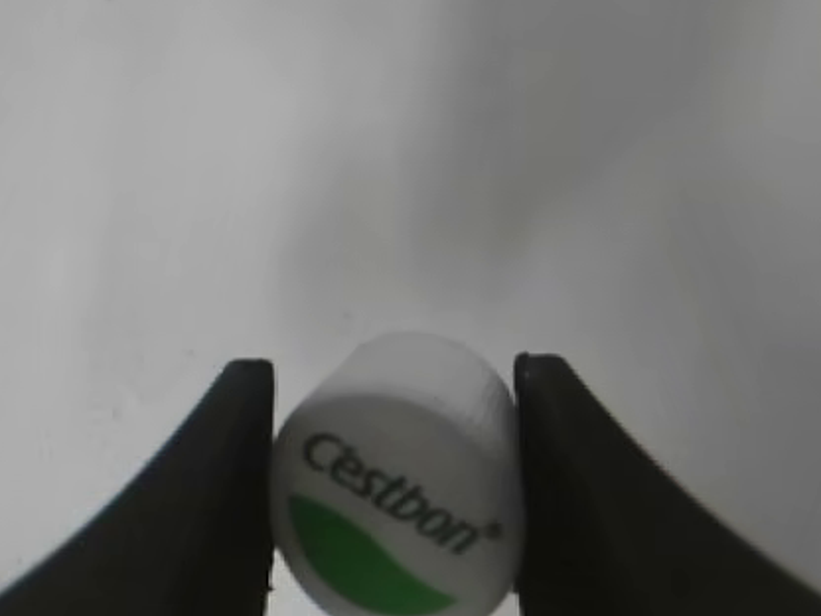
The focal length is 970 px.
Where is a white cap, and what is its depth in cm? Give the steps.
Location: (397, 514)
Opposite edges: (271, 489), (520, 489)
Size in pixels = 520 − 271 = 249 px
True size ≈ 2.7 cm
Depth = focal length × true size ÷ size in pixels = 970 × 2.7 ÷ 249 = 10.5 cm
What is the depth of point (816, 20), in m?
0.15
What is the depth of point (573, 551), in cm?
8.7
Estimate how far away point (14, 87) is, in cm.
15.5
